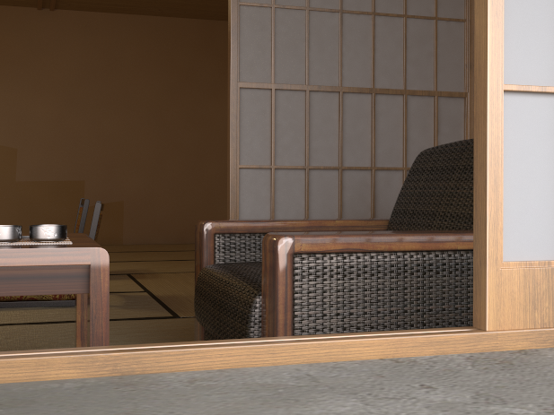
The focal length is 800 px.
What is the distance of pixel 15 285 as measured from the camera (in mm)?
1670

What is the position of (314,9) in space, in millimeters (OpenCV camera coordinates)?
(140, -737, 2937)

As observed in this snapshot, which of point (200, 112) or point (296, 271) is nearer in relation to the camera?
point (296, 271)

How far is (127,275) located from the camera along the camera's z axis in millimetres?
5631

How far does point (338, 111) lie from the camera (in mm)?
2983

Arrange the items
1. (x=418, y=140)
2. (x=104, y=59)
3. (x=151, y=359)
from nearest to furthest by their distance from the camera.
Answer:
(x=151, y=359) < (x=418, y=140) < (x=104, y=59)

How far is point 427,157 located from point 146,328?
1.64 m

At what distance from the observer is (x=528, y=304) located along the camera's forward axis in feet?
4.22

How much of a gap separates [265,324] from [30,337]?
1.87 m

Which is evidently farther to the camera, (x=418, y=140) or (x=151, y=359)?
(x=418, y=140)

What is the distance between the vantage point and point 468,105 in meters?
3.13

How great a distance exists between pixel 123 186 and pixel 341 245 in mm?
7109

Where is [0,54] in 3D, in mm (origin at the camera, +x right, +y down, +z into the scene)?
(-2859, -1587, 8183)

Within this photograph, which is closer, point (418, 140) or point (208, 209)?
point (418, 140)

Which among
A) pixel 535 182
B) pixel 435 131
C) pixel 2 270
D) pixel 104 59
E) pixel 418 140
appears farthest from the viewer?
pixel 104 59

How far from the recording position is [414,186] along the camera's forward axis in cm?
247

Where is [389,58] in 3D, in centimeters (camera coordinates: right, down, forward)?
(56, -75, 397)

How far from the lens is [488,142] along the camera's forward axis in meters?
1.26

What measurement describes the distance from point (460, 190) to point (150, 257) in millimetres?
5167

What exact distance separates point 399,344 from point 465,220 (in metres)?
0.97

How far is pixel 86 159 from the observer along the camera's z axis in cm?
847

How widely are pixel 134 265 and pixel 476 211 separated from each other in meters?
5.28

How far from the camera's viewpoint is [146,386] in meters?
1.02
